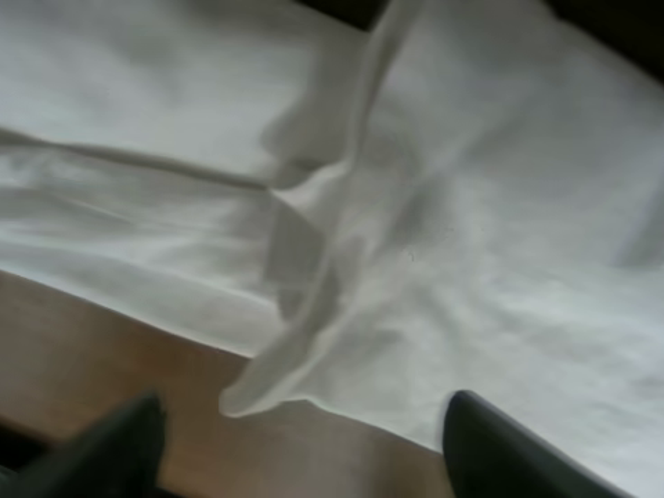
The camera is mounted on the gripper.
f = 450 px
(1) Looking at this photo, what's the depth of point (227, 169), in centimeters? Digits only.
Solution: 13.6
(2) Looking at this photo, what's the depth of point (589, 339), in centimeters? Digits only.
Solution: 15.3
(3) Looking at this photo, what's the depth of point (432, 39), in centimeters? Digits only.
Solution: 10.5
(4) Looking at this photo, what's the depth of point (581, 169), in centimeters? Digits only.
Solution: 11.9
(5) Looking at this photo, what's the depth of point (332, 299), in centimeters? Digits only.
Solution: 16.3
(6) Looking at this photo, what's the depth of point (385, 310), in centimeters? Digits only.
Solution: 16.2
